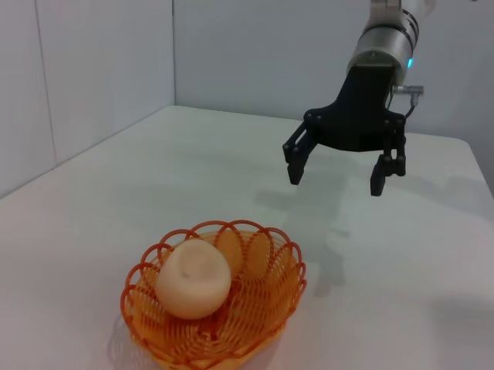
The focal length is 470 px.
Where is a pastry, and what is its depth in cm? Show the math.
Position in the image: (194, 278)
Opposite edges: (170, 313), (218, 250)
Span in the image = √((218 - 170)² + (313 - 250)²) = 79 px
Physical span ≈ 6.2 cm
Distance from the camera = focal length · physical span / span in the image = 470 · 6.2 / 79 = 36.9 cm
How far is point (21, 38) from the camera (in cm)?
53.9
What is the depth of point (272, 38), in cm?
83.7
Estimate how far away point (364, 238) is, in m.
0.505
